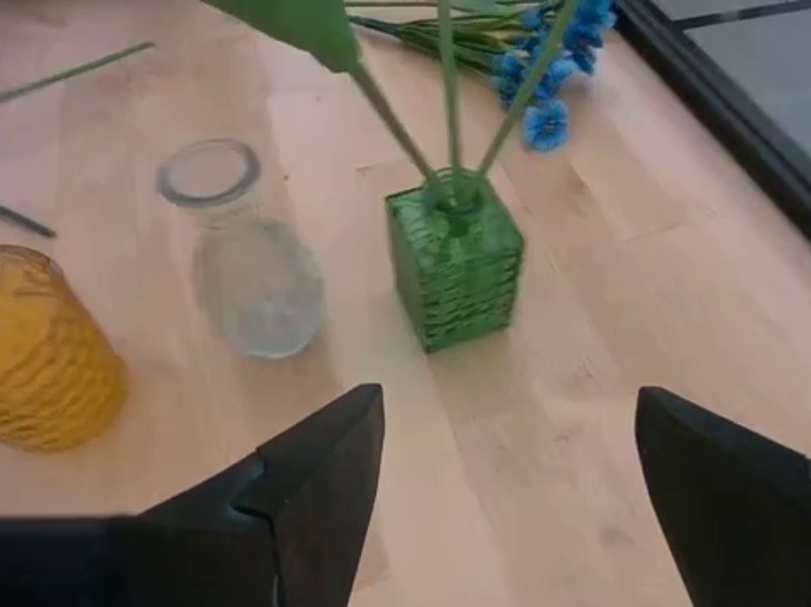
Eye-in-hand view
Are the gripper and the green vase near (454,259) aligned to within 3 cm? yes
What's the distance from the claw tips to the yellow vase near (5,349) in cm? Number only. 20.4
I want to know how far the green vase near (454,259) is from the camera. I need it in cm. Number only. 24.2
